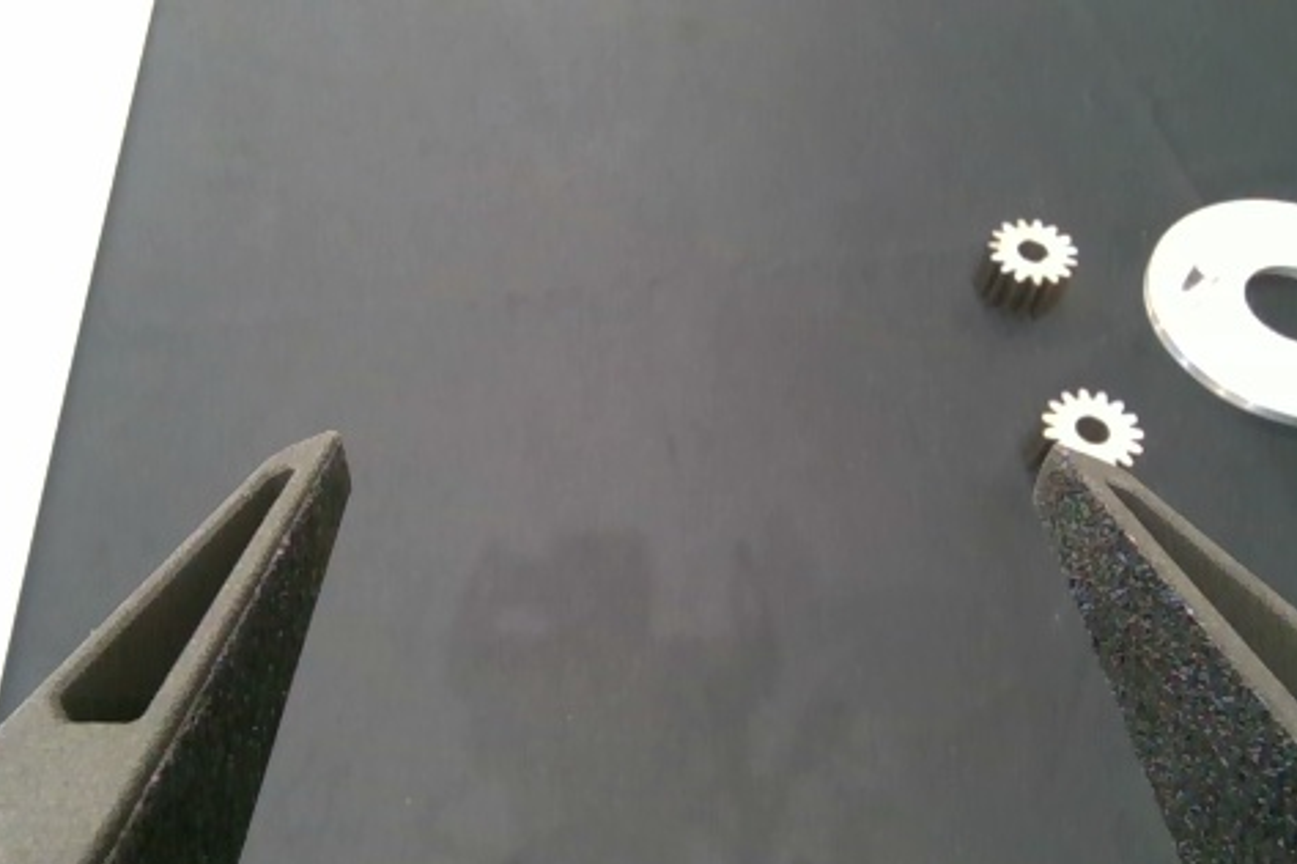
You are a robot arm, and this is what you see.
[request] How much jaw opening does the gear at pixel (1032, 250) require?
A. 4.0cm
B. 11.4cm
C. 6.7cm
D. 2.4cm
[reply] A
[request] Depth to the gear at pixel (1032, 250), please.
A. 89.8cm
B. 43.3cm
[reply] B
